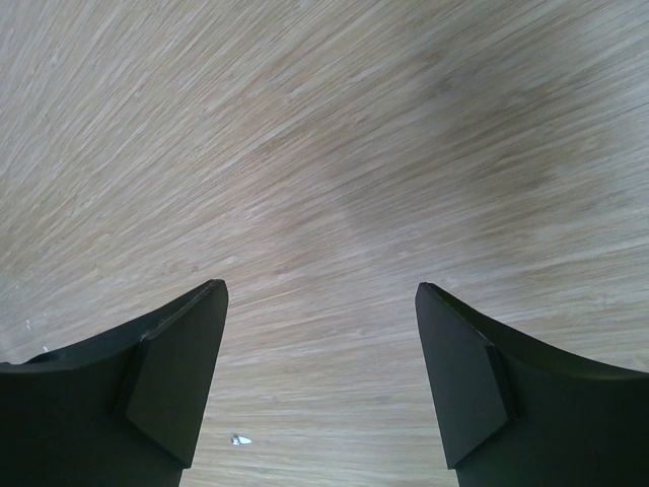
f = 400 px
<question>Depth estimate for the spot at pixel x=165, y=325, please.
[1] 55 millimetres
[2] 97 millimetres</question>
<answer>2</answer>
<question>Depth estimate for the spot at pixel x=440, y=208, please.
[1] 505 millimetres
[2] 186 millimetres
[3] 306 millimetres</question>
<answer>2</answer>
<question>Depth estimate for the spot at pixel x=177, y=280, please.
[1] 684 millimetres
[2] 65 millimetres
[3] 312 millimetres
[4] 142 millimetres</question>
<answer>3</answer>
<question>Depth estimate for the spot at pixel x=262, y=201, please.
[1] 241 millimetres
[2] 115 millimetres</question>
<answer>1</answer>
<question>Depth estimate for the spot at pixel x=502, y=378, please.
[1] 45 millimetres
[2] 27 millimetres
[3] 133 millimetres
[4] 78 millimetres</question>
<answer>4</answer>
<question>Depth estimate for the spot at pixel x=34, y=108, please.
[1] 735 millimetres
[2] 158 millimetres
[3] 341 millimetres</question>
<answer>3</answer>
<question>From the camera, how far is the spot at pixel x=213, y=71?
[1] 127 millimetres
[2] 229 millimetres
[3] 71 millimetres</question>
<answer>2</answer>
